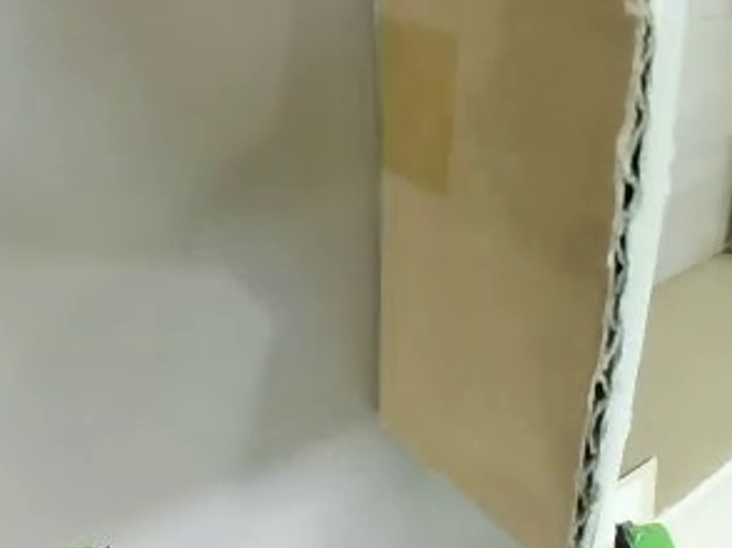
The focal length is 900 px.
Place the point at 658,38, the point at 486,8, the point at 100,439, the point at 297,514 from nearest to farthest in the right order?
the point at 658,38 < the point at 486,8 < the point at 100,439 < the point at 297,514

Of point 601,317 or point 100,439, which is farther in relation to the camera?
point 100,439

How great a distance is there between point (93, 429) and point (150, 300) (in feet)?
0.136

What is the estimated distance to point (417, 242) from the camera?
0.261m

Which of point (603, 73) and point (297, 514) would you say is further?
point (297, 514)

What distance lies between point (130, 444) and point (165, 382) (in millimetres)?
22

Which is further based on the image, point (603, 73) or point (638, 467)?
point (638, 467)

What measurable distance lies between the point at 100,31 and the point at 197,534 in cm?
16.6

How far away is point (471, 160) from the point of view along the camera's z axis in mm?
220

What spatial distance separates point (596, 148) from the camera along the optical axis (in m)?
0.169

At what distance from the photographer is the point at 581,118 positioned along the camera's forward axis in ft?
0.563

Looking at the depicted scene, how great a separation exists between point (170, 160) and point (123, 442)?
85mm

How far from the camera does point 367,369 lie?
0.309m

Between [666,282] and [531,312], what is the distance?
22.7 cm

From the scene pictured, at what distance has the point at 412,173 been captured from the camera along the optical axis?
0.831 feet

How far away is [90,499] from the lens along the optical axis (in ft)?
0.839

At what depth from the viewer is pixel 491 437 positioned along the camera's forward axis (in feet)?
0.795

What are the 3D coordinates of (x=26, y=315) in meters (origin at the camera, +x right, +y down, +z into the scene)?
(-0.088, 0.011, 0.223)

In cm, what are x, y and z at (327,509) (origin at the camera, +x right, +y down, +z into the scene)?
(-1.3, 8.6, 32.2)

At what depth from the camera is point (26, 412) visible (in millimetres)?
232

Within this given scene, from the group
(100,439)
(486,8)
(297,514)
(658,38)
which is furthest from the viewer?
(297,514)

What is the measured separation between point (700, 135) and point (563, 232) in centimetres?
23.9

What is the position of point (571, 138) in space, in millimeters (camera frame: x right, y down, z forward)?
(41, -27, 176)
